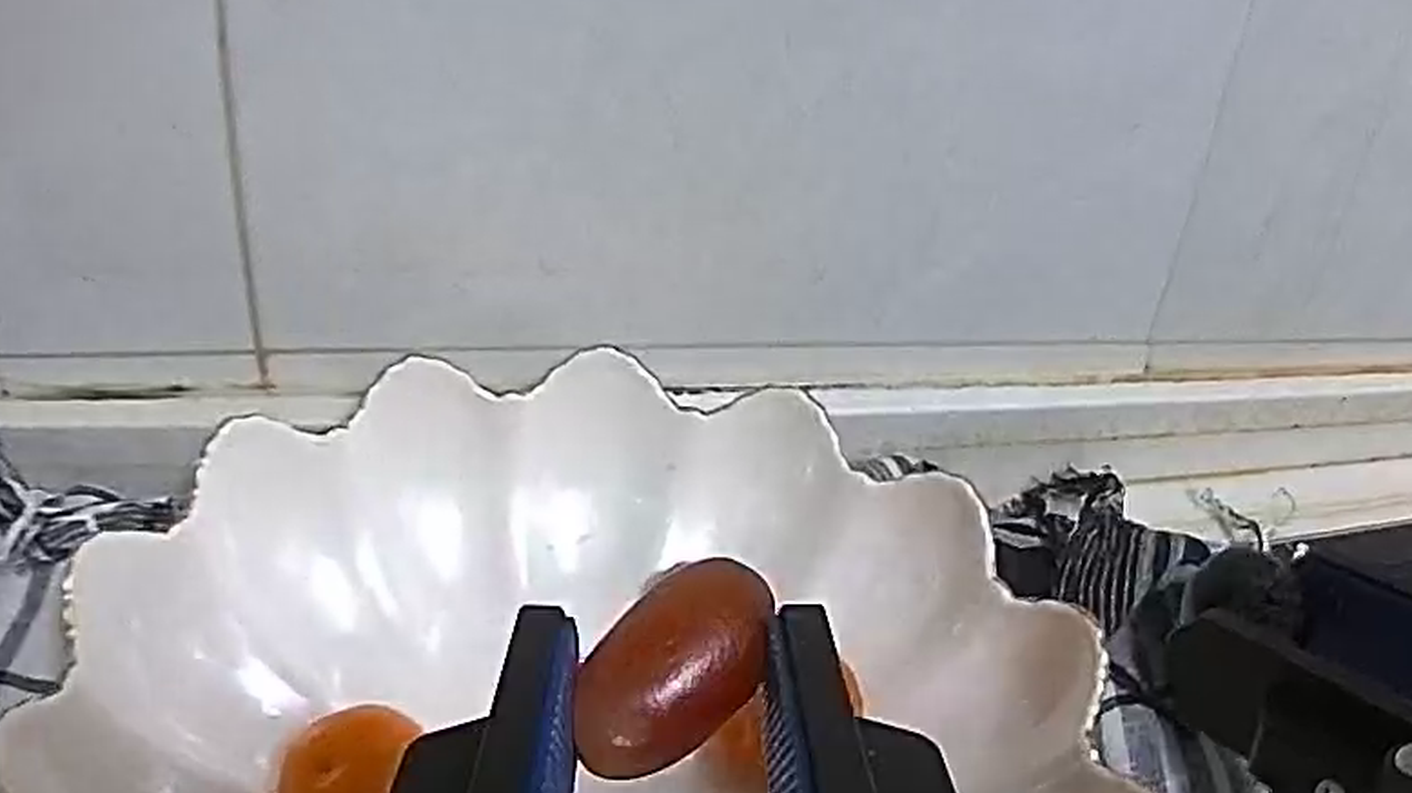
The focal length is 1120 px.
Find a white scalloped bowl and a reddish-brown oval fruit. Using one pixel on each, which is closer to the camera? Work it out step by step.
White scalloped bowl: at (372, 558), depth ≈ 33.2 cm
Reddish-brown oval fruit: at (665, 679), depth ≈ 11.4 cm
Compare the depths: 11.4 < 33.2
Closer: reddish-brown oval fruit
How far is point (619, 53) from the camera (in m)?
0.323
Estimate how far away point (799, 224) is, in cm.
36.8
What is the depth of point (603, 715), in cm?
11.2
